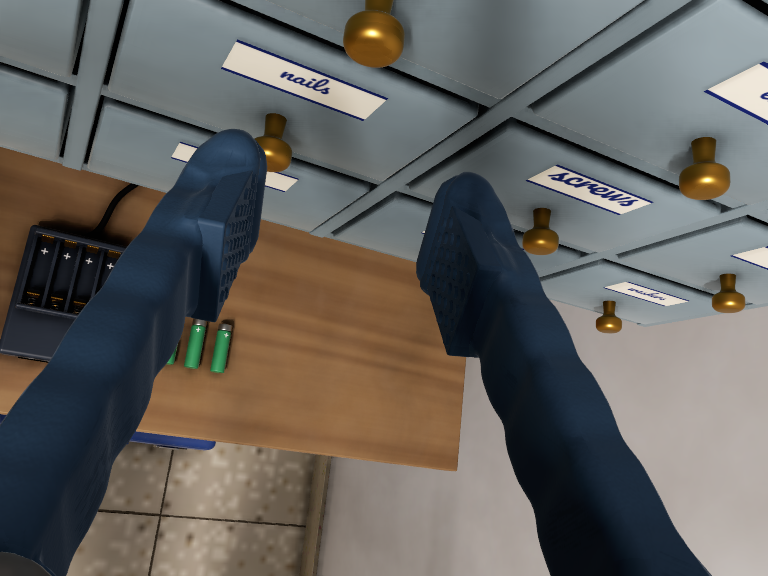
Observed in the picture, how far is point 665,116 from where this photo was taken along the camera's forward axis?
25.2 centimetres

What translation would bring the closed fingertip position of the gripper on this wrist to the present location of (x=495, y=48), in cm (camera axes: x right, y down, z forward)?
(4.7, -6.0, 4.9)

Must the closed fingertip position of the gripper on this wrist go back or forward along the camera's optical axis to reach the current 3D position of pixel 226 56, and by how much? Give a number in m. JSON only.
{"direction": "forward", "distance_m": 0.071}

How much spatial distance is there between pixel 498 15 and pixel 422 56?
0.109 feet

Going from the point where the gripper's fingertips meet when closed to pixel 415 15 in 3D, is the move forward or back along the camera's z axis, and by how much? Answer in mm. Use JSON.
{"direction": "forward", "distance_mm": 38}

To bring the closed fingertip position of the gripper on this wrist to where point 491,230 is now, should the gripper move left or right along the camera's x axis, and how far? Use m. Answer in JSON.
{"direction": "right", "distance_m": 0.035}

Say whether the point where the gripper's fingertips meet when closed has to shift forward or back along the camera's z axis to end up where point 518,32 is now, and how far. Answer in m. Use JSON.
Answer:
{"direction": "forward", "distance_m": 0.040}

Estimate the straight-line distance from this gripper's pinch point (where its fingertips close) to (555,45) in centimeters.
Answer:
9.9

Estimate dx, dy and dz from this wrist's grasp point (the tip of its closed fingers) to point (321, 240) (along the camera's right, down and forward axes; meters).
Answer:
(-0.061, -0.034, 0.594)

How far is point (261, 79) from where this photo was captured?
258mm

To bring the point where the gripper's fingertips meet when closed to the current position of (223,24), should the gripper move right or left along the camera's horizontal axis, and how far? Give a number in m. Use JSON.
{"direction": "left", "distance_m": 0.044}

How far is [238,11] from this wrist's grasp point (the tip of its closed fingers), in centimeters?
9.6

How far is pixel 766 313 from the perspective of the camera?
71.4cm

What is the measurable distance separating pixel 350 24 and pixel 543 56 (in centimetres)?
7.0

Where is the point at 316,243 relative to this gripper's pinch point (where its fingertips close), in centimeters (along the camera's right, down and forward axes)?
(-6.6, -3.1, 59.0)

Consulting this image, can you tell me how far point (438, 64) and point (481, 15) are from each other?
0.098 ft

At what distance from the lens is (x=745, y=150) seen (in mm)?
269

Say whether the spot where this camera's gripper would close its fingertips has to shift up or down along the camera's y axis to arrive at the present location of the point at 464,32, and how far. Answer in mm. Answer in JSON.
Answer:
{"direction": "up", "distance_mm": 63}

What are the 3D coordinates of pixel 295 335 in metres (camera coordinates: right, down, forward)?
(-0.096, 0.051, 0.733)

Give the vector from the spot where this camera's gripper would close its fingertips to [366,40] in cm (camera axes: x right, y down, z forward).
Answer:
(0.5, -5.1, 1.8)
